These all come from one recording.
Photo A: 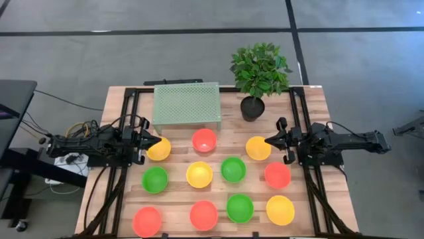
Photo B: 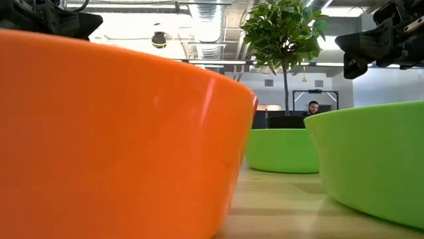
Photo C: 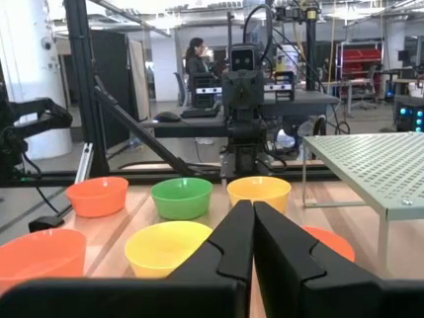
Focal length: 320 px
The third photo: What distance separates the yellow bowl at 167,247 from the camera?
approximately 0.453 m
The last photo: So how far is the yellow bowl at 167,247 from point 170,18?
approximately 4.187 m
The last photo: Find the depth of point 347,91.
approximately 4.313 m
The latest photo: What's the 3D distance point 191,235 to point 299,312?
approximately 0.411 m
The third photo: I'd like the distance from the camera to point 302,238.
approximately 0.076 m
